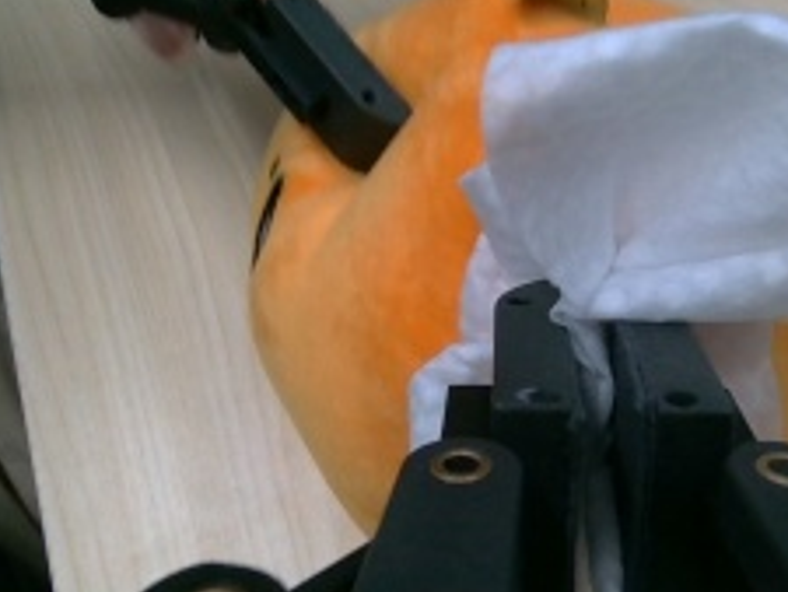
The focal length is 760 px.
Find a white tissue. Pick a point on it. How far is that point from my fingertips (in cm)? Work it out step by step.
Where the fingertips would meet: pixel (564, 331), depth ≈ 11.2 cm
White tissue: pixel (747, 173), depth ≈ 8.7 cm
Ahead = object depth − fingertip depth = 8.7 − 11.2 = -2.5 cm
Right of the fingertips ≈ 1.9 cm
Down from the fingertips ≈ -2.0 cm
Distance = √(ahead² + right² + down²) = √((-2.5)² + 1.9² + (-2.0)²) = 3.7 cm
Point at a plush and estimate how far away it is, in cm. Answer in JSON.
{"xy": [365, 236], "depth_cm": 13.3}
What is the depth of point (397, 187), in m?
0.122
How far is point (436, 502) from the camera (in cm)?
6.4
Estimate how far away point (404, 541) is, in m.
0.059
